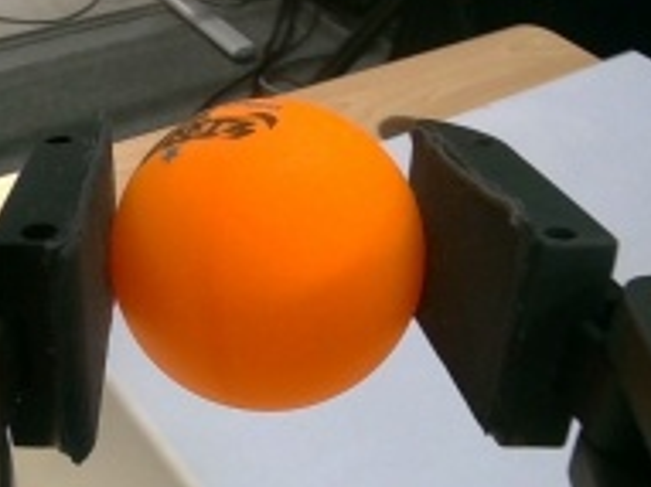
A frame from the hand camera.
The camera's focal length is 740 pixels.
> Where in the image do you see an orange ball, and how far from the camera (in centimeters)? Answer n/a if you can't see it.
<267, 250>, 9.6 centimetres
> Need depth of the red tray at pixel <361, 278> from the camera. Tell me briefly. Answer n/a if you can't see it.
n/a
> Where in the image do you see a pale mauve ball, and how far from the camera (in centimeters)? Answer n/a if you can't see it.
n/a
